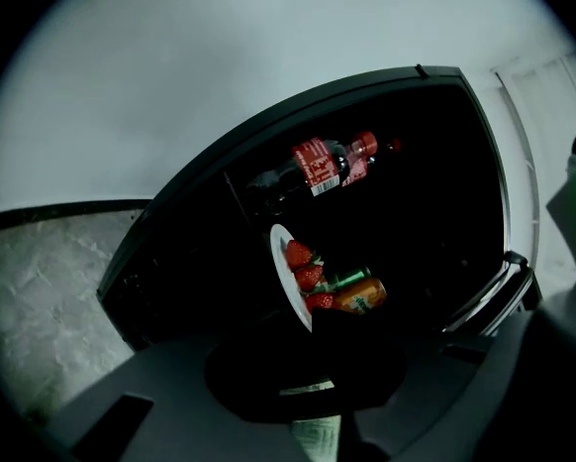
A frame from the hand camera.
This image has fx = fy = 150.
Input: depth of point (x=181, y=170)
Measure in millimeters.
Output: Roughly 131mm.
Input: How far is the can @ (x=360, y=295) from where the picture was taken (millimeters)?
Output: Roughly 216mm.
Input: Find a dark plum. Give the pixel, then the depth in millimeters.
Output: Dark plum not found.
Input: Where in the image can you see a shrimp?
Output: Not in view.
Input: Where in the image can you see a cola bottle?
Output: (x=326, y=162)
